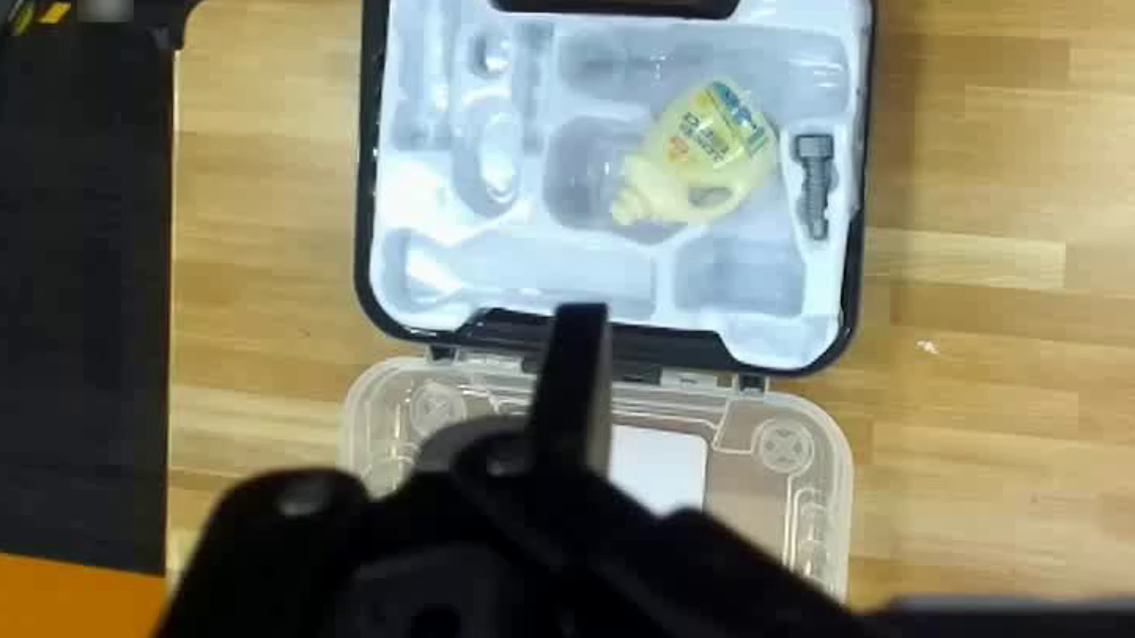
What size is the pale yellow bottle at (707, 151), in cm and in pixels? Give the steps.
True size ≈ 8.7 cm
Edges: (638, 221), (754, 105)
Apparent size = √((754 - 638)² + (221 - 105)²) = 164 px
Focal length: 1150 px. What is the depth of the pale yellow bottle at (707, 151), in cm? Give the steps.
Distance from the camera = focal length · true size / apparent size = 1150 · 8.7 / 164 = 61.0 cm
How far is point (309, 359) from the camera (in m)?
0.73
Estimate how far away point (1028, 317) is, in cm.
63.9
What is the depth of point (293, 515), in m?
0.10
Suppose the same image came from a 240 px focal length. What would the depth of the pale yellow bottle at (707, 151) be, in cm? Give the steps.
Distance from the camera = focal length · true size / apparent size = 240 · 8.7 / 164 = 12.7 cm
